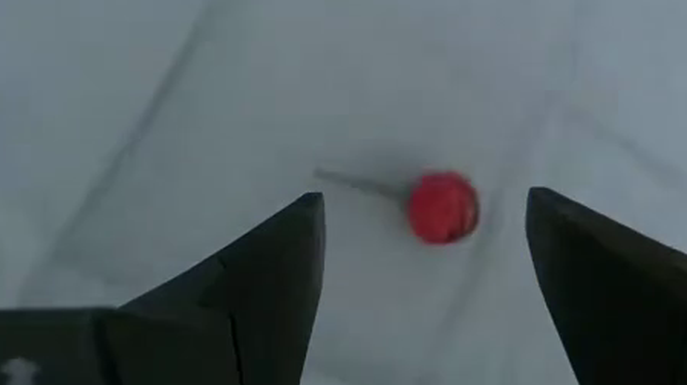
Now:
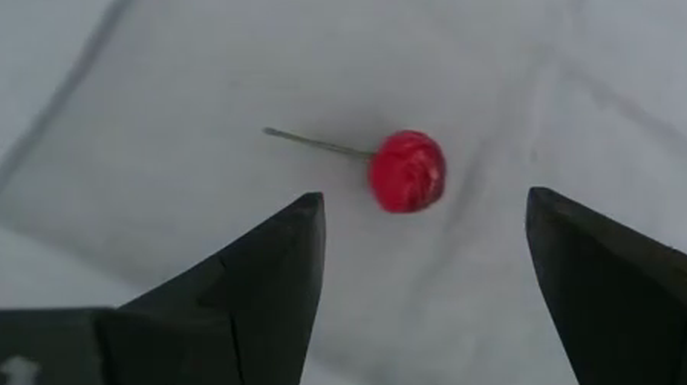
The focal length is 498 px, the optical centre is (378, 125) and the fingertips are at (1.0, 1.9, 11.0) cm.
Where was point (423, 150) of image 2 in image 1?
[457, 187]
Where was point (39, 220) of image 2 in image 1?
[107, 263]
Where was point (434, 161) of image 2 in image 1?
[467, 196]
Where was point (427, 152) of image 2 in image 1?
[461, 189]
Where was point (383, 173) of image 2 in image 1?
[421, 209]
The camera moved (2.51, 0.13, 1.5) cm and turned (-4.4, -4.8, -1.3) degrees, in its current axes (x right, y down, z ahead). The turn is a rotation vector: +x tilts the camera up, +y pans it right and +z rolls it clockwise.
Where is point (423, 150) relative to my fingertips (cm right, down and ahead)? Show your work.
Same point in image 1: (457, 187)
Lens distortion: small
Without the rotation = (457, 187) rotated by (4.4, 4.8, 1.3) degrees = (499, 151)
Shift in x = 499 - 423 = 76 px
Pixels from centre = 499 - 378 = 121 px
Depth = (focal length * move right - pixels from centre * move ahead) / shift = (498 * 2.51 - 121 * 1.5) / 76 = (1249.98 - 181.5) / 76 = 1068.48 / 76 = 14.1 cm
Right of the camera = (x - centre x) * depth / focal length = (423 - 378) * 14.1 / 498 = 1.3 cm
Down from the camera = (y - centre y) * depth / focal length = (150 - 125) * 14.1 / 498 = 0.7 cm
Offset = (right, down, depth) - fingertips = (1.3, 0.7, 14.1) - (1.0, 1.9, 11.0) = (0.3, -1.2, 3.1) cm
Is that point where the fingertips would close? no
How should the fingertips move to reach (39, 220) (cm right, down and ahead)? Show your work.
Same point in image 1: (107, 263)
Lens distortion: small
Without the rotation = (107, 263) rotated by (4.4, 4.8, 1.3) degrees = (160, 213)
Shift in x = 160 - 39 = 121 px
Pixels from centre = 160 - 378 = -218 px
Depth = (focal length * move right - pixels from centre * move ahead) / shift = (498 * 2.51 - (-218) * 1.5) / 121 = (1249.98 - (-327)) / 121 = 1576.98 / 121 = 13.0 cm
Right of the camera: about -9.0 cm
Down from the camera: about 2.5 cm
Offset = (right, down, depth) - fingertips = (-9.0, 2.5, 13.0) - (1.0, 1.9, 11.0) = (-10.0, 0.6, 2.0) cm
Is that point where the fingertips would close? no
